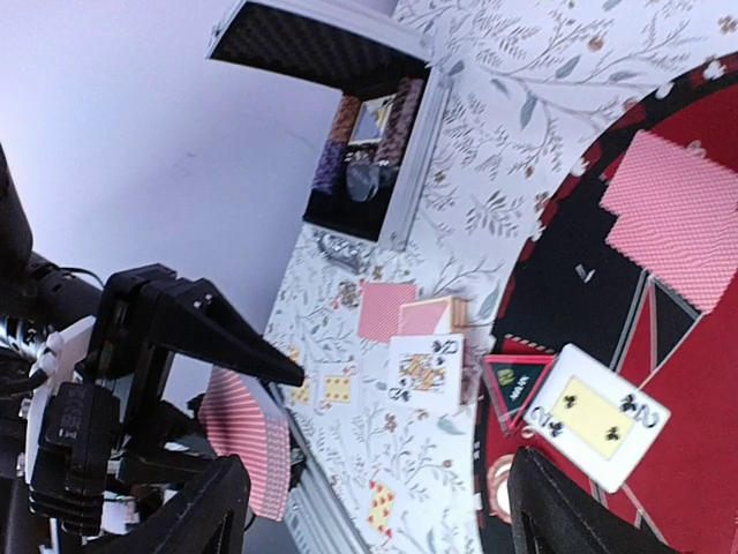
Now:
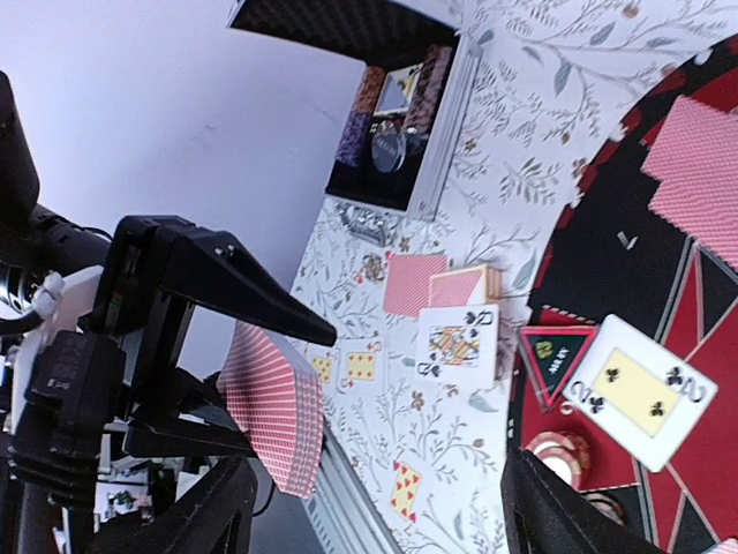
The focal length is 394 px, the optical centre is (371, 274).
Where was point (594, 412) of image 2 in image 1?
[553, 436]
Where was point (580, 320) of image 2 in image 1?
[540, 349]
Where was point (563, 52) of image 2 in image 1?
[529, 85]
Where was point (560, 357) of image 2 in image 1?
[521, 384]
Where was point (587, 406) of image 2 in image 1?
[547, 430]
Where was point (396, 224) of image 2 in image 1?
[369, 253]
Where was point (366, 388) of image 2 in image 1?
[342, 410]
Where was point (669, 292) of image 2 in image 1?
[624, 323]
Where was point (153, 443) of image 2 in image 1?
[143, 472]
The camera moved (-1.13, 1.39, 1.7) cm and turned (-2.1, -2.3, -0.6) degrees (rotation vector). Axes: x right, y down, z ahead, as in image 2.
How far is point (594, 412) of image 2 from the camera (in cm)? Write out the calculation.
Same point in image 1: (553, 436)
Lens distortion: too large to triangulate
Depth ≈ 21.6 cm
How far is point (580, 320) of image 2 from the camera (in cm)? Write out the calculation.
Same point in image 1: (540, 349)
Lens distortion: too large to triangulate
Depth ≈ 23.9 cm
